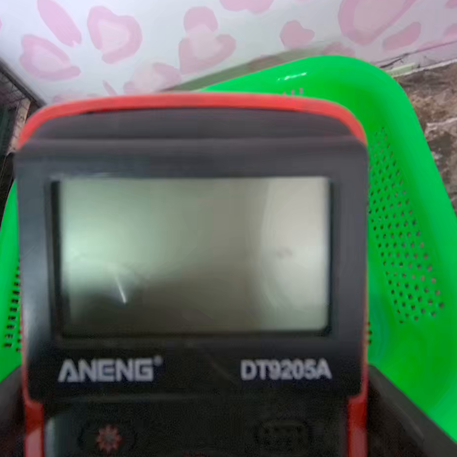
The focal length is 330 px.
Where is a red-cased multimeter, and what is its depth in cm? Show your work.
Position in the image: (192, 201)
Endpoints: (21, 292), (365, 292)
Size in pixels = 365 - 21 = 344 px
True size ≈ 6.8 cm
Distance from the camera = focal length · true size / size in pixels = 330 · 6.8 / 344 = 6.5 cm
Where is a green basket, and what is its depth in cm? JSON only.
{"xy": [432, 326], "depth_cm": 21.6}
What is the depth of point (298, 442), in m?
0.066
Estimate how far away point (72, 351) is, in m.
0.064
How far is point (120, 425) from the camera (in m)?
0.065
